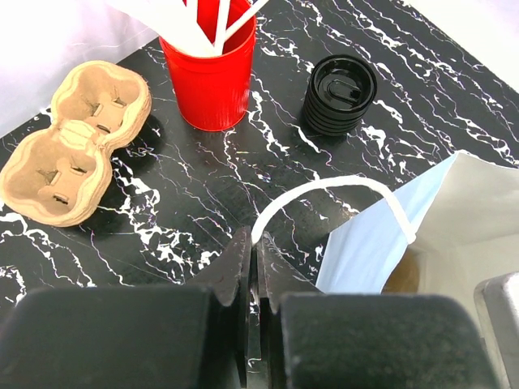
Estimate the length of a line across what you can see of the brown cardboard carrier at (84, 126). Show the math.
Physical span: about 21.1 cm
Edges: (32, 218), (119, 67)
Span in pixels = sqrt((119 - 32)^2 + (218 - 67)^2) = 174 px
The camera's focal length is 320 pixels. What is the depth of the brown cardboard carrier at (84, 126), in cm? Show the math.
Depth = focal length * physical span / span in pixels = 320 * 21.1 / 174 = 38.8 cm
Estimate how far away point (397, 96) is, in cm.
51.6
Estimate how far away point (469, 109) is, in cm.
52.4
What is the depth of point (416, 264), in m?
0.400
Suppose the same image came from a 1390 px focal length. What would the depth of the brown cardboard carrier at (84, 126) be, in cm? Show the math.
Depth = focal length * physical span / span in pixels = 1390 * 21.1 / 174 = 168.6 cm
